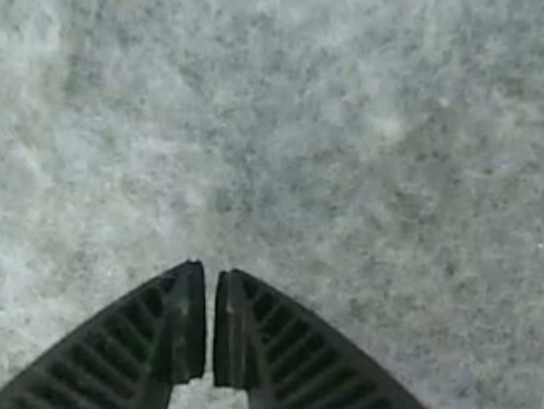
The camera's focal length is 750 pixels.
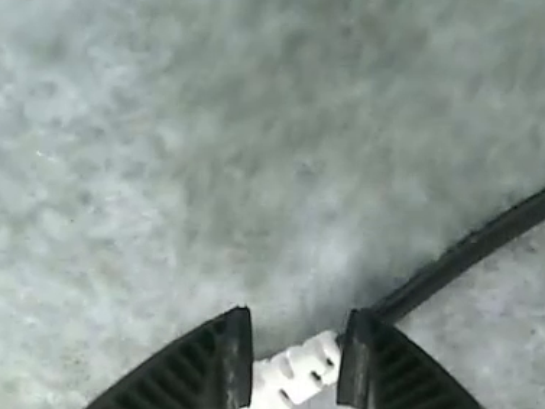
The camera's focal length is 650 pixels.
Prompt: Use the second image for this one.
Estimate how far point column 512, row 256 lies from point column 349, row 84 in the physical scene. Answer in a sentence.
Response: distance from point column 349, row 84 to point column 512, row 256 is roughly 4.4 cm

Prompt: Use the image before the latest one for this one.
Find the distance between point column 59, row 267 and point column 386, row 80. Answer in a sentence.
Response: A string stretched from point column 59, row 267 to point column 386, row 80 would measure 6.4 cm.

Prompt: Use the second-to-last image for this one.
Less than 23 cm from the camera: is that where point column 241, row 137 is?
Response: yes

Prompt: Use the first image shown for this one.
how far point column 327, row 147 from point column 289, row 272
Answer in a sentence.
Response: Between point column 327, row 147 and point column 289, row 272, the distance is 2.3 cm.

